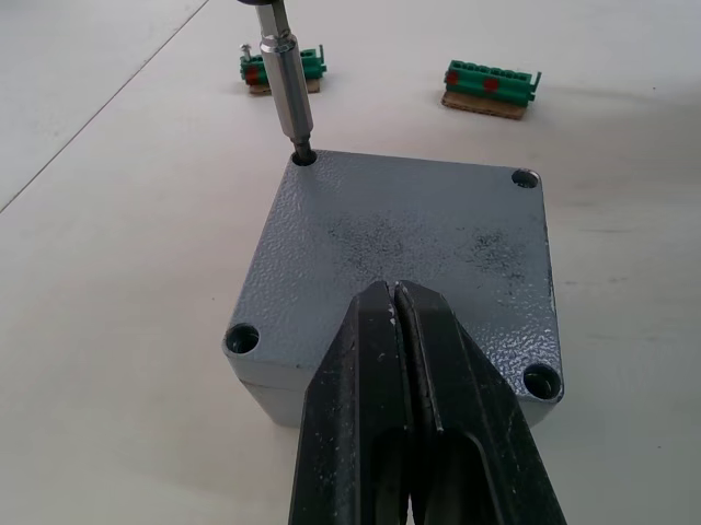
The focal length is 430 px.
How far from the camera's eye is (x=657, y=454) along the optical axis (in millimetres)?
129

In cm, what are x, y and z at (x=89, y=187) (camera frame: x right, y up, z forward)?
(-12.6, 3.6, 20.3)

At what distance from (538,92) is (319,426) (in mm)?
239

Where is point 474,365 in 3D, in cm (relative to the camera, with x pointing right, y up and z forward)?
(2.0, -1.7, 7.1)

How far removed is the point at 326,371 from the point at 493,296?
49mm

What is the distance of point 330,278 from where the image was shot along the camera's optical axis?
0.347 ft

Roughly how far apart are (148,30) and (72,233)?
18.0 centimetres

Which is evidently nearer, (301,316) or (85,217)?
(301,316)

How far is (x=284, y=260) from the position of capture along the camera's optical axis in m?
0.109

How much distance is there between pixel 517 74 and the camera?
218 millimetres

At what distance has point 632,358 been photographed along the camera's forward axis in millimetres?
146

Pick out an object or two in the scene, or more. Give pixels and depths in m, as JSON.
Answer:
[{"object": "lid", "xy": [404, 264], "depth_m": 0.108}, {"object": "box", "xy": [312, 301], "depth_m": 0.102}]

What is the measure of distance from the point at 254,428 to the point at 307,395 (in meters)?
0.078

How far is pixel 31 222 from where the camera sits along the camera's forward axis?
0.192 metres

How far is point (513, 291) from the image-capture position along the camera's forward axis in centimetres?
10.3

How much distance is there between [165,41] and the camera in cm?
28.1

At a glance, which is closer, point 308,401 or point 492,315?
point 308,401

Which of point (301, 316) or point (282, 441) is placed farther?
point (282, 441)
